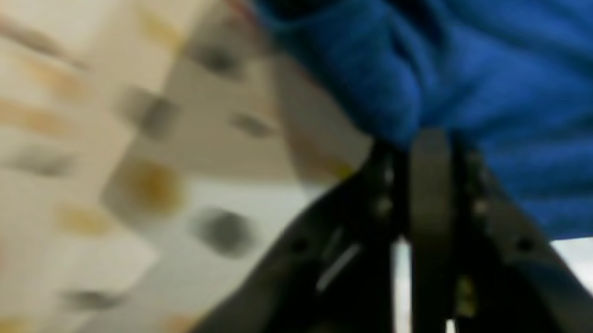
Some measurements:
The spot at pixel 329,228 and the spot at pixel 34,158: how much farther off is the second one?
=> Approx. 65 millimetres
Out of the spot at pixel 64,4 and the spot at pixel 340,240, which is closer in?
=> The spot at pixel 340,240
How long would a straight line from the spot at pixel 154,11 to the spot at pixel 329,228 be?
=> Approx. 99 millimetres
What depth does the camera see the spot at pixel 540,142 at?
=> Approx. 176 millimetres
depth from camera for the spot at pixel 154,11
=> Approx. 162 millimetres
